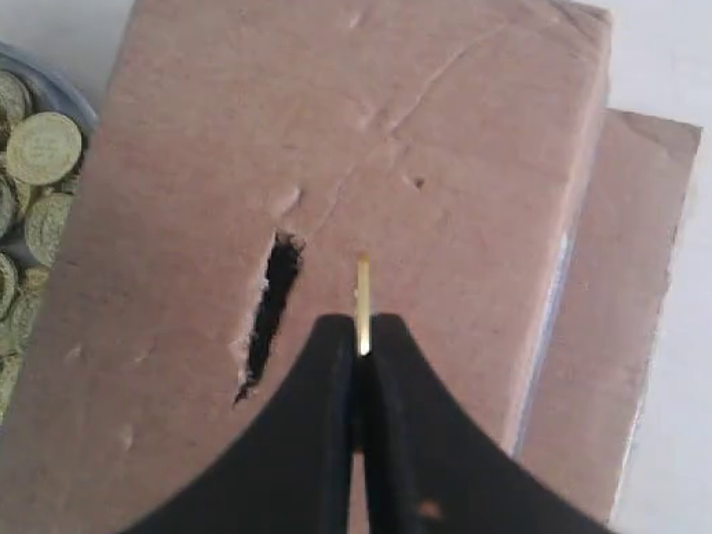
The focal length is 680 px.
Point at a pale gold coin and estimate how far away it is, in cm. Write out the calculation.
Pixel: (44, 147)
Endpoints: (44, 113), (44, 185)
Span in the image = 185 − 113 = 72 px
True span ≈ 3.4 cm
Depth = focal length × true span / span in the image = 680 × 3.4 / 72 = 32.1 cm
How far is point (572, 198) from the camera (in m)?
0.18
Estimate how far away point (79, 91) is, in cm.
31.9
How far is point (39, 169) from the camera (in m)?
0.30
